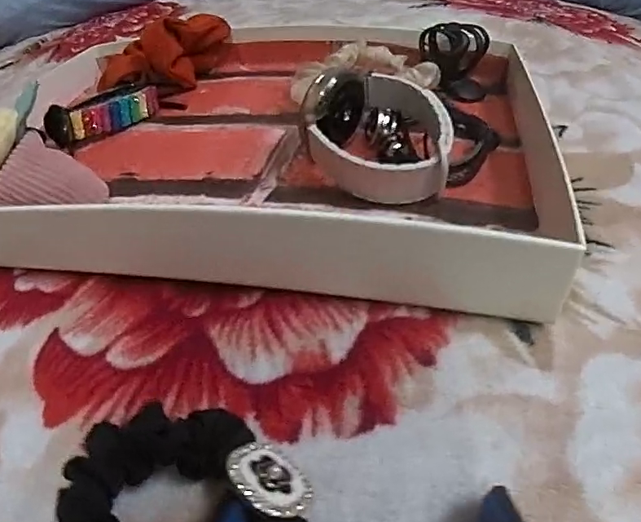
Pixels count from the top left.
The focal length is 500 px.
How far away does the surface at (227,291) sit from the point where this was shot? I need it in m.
0.178 m.
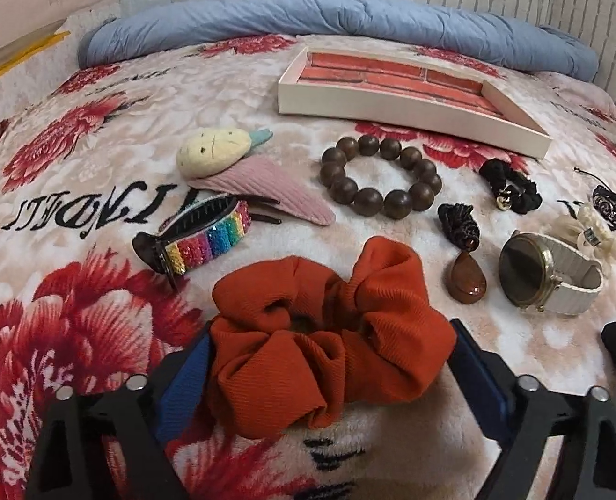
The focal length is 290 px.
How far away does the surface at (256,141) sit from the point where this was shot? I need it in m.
0.205 m.
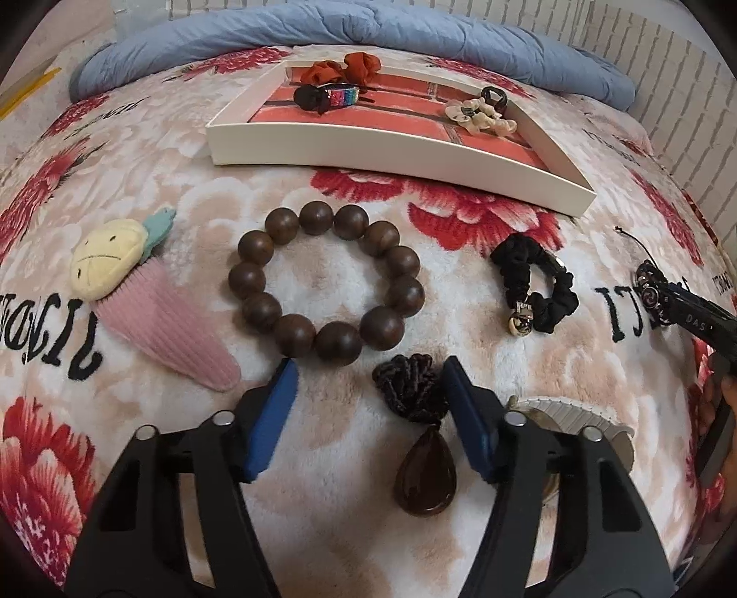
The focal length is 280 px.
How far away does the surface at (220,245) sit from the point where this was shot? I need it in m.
0.146 m.
